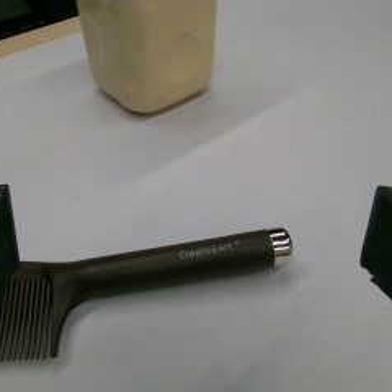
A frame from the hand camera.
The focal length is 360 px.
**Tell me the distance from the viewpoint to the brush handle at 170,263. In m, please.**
0.165

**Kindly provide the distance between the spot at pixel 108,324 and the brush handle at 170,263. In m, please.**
0.040

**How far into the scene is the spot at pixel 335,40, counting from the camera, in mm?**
364

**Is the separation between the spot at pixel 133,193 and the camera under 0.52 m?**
yep

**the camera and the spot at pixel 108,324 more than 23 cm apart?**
nope

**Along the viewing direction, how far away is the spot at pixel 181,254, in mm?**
167

